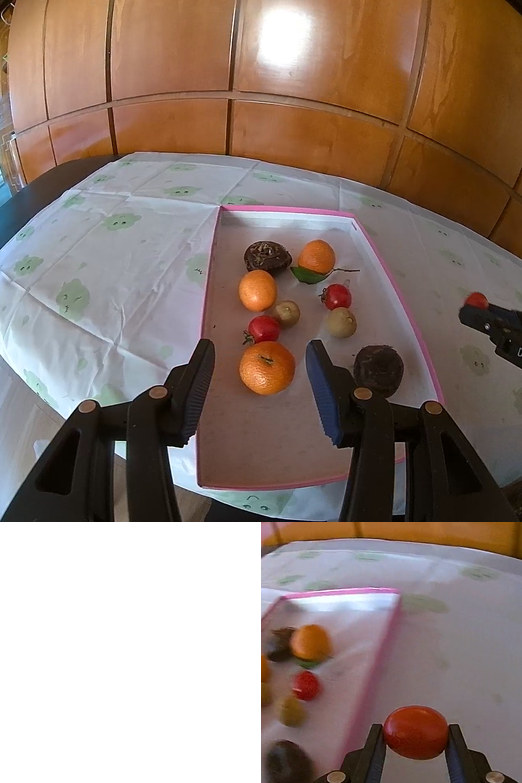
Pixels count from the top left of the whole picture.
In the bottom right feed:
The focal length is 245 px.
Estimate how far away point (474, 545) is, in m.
0.437
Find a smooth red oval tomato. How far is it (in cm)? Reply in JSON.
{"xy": [416, 732], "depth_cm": 10.6}
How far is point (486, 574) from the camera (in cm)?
35.5
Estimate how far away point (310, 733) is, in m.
0.195
